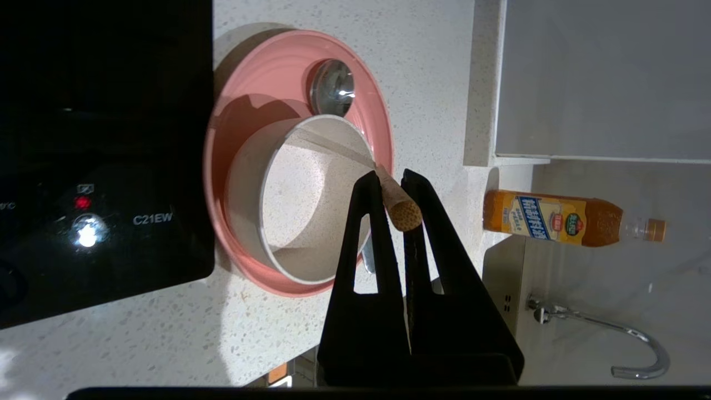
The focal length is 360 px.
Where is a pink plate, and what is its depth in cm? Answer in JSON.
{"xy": [261, 83], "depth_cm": 25.3}
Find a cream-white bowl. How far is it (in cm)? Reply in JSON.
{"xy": [300, 194], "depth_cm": 29.3}
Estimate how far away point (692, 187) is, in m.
0.865
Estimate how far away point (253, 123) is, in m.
0.251
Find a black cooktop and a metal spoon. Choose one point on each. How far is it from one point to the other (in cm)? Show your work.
Black cooktop: pixel (100, 139), depth ≈ 18.3 cm
Metal spoon: pixel (331, 88), depth ≈ 28.5 cm
Difference in the image plane ≈ 12.6 cm
Depth difference = 28.5 - 18.3 = 10.2 cm
Straight-line distance = sqrt(difference in the image plane^2 + depth difference^2) = sqrt(12.6^2 + 10.2^2) = 16.2 cm
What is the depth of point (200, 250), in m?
0.233
